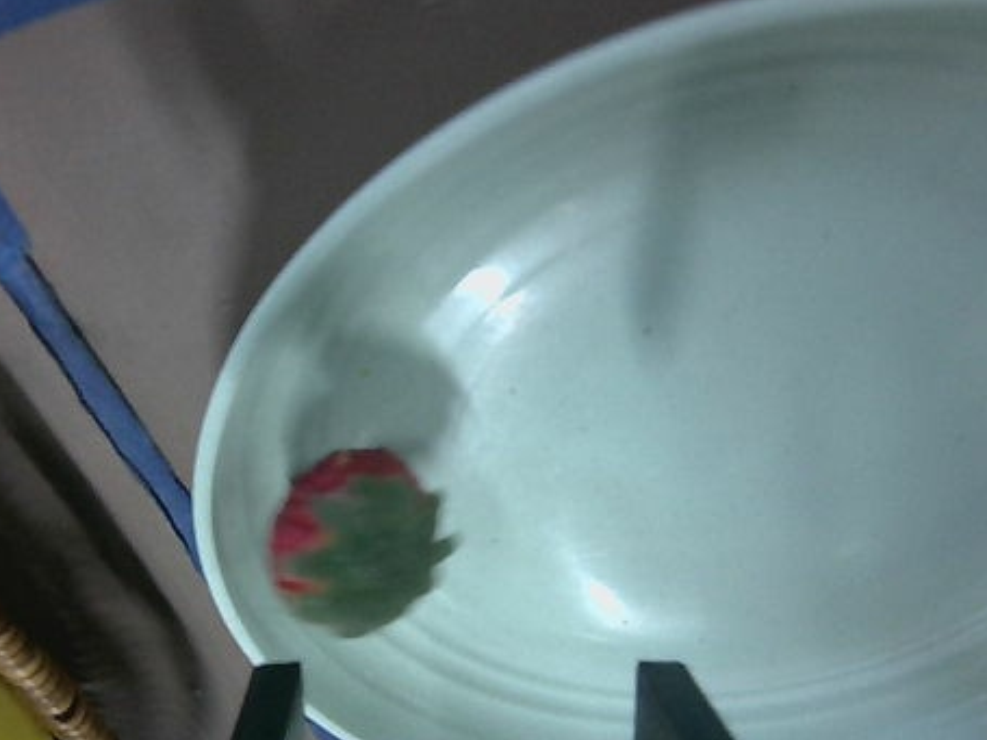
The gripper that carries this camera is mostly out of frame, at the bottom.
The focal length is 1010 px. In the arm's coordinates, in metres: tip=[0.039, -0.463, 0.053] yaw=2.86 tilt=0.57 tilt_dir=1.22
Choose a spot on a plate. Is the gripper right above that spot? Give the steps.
Plate: at (708, 313)
Going straight down, the gripper lands at: (472, 488)
Gap right in the picture: about 0.037 m
Gap up in the picture: about 0.041 m
Picture right, in the arm's axes = (cos(yaw), sin(yaw)) = (cos(2.86), sin(2.86)) = (-0.961, 0.278)
Picture up, in the arm's axes = (-sin(yaw), cos(yaw)) = (-0.278, -0.961)
Move = gap right * picture right + gap up * picture up = 0.037 * (-0.961, 0.278) + 0.041 * (-0.278, -0.961) = (-0.047, -0.029) m
Goal = tip + move = (0.039, -0.463) + (-0.047, -0.029) = (-0.008, -0.492) m
Distance to move = sqrt((-0.047)^2 + (-0.029)^2) = 0.055 m
Lined up (within 0.02 m)? 0.055 >= 0.02, so no
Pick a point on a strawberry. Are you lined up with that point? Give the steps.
Strawberry: at (354, 550)
Going straight down, the gripper lands at: (472, 488)
Gap right in the picture: about -0.021 m
Gap up in the picture: about -0.003 m
Picture right, in the arm's axes = (cos(yaw), sin(yaw)) = (cos(2.86), sin(2.86)) = (-0.961, 0.278)
Picture up, in the arm's axes = (-sin(yaw), cos(yaw)) = (-0.278, -0.961)
Move = gap right * picture right + gap up * picture up = -0.021 * (-0.961, 0.278) + (-0.003) * (-0.278, -0.961) = (0.021, -0.003) m
Goal = tip + move = (0.039, -0.463) + (0.021, -0.003) = (0.060, -0.466) m
Distance to move = sqrt(0.021^2 + (-0.003)^2) = 0.021 m
Lined up (within 0.02 m)? 0.021 >= 0.02, so no
